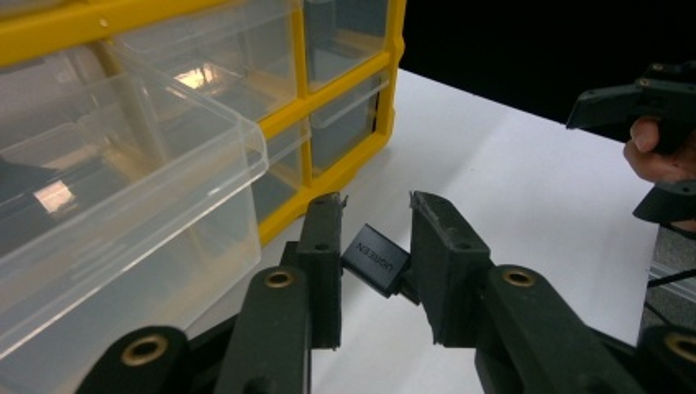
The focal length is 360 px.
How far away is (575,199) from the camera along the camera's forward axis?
1.257ft

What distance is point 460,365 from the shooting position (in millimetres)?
254

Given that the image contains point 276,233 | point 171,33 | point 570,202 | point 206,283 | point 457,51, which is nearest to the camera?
point 206,283

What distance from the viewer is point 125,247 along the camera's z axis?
89mm

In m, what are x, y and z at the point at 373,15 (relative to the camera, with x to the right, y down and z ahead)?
(0.023, -0.156, 0.306)

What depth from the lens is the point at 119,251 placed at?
0.089 m

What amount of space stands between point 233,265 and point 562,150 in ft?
1.460

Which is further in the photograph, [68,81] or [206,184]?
[68,81]

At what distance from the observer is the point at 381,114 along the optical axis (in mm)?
399

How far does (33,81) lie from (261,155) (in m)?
0.106

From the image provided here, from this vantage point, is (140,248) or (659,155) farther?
(659,155)

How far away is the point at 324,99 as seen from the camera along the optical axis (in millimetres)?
293

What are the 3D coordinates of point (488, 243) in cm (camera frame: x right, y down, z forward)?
(13.4, 4.5, 33.6)

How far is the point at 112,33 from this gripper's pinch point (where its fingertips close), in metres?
0.138

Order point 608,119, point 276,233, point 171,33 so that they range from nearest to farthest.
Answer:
1. point 171,33
2. point 608,119
3. point 276,233

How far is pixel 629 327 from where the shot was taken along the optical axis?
281 millimetres

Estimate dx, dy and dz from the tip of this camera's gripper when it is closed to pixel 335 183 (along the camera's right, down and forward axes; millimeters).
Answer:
(-22, -20, 250)

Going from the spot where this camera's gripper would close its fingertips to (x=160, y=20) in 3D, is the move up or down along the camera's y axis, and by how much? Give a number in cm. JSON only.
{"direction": "up", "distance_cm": 8.8}

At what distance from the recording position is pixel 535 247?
335 millimetres

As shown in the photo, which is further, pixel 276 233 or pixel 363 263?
pixel 276 233

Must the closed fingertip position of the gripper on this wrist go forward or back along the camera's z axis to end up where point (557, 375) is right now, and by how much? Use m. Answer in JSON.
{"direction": "back", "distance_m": 0.067}

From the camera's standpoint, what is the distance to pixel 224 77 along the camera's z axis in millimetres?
213

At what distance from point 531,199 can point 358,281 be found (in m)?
0.216

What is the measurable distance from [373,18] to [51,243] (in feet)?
0.972

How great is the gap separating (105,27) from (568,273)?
1.214ft

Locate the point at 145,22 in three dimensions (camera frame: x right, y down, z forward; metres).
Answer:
(-0.090, -0.078, 0.157)

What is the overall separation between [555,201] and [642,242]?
0.084 m
